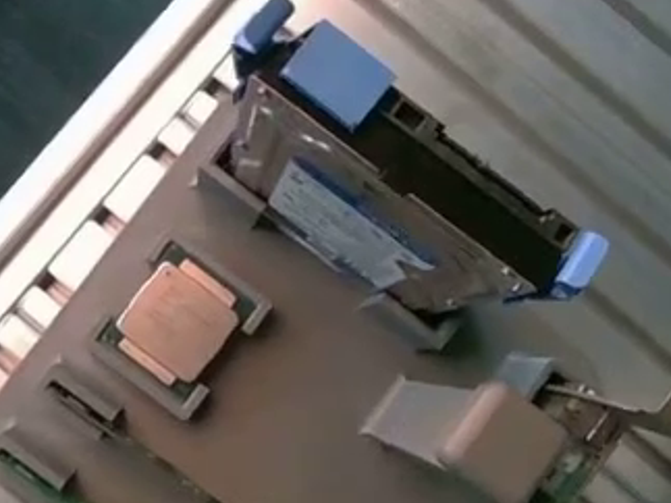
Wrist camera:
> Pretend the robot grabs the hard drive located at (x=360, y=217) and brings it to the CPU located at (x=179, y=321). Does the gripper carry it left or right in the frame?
left
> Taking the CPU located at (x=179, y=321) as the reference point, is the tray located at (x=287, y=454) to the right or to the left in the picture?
right
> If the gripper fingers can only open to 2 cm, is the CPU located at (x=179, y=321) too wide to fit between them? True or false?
true
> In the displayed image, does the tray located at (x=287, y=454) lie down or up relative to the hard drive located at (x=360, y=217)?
down
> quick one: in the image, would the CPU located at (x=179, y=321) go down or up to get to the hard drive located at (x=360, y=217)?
up
